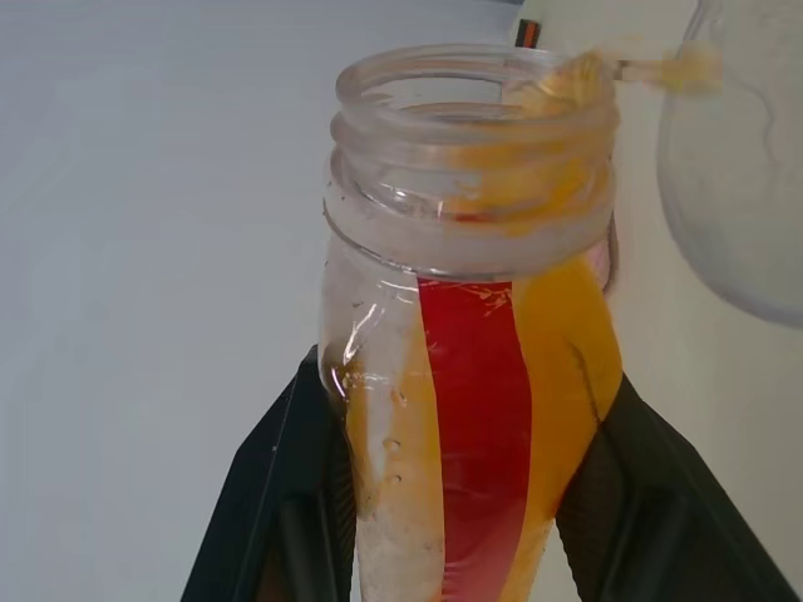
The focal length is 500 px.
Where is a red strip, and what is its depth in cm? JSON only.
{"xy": [481, 379], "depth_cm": 6.0}
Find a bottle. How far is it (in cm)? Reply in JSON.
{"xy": [469, 351], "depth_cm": 6.2}
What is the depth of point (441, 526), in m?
0.07
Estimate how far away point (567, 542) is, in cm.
7.6
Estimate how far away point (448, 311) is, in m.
0.07
